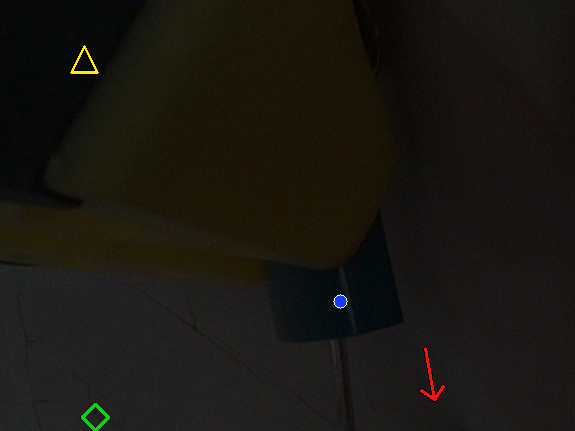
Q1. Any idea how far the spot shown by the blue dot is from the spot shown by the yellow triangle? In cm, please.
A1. 4.0 centimeters

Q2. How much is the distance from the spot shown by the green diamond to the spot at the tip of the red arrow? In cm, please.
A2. 7.7 centimeters

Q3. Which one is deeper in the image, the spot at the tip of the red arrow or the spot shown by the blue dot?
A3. the spot at the tip of the red arrow

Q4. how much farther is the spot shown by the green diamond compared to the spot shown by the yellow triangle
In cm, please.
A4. 11.4 centimeters

